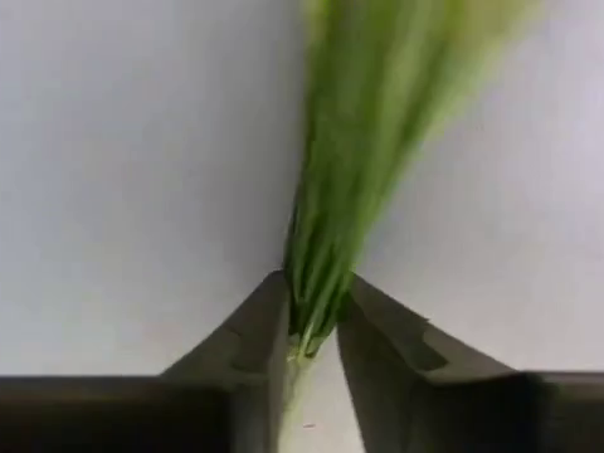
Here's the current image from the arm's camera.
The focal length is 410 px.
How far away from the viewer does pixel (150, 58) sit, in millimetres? about 95 mm
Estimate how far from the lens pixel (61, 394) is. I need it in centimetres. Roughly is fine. about 3 cm
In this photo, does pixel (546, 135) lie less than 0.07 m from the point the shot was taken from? no
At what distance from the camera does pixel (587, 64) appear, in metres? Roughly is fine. about 0.10 m
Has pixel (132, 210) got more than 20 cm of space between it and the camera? no
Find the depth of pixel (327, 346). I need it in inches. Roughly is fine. about 4 in
